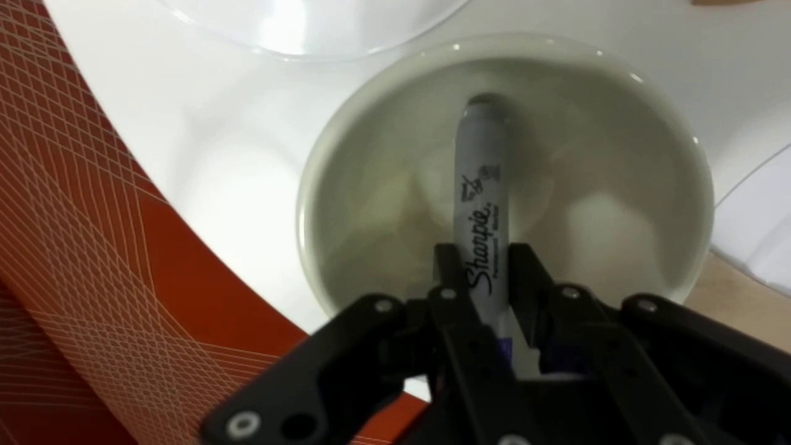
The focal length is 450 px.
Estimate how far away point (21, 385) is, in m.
0.59
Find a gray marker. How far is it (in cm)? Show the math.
Pixel: (481, 186)
Edge pixels: (454, 232), (508, 231)
Size in the image = sqrt((508 - 454)^2 + (232 - 231)^2) = 54 px
Physical size ≈ 1.9 cm
Depth = focal length * physical size / size in the image = 450 * 1.9 / 54 = 15.8 cm
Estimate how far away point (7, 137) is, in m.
0.50
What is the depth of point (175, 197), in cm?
21.3
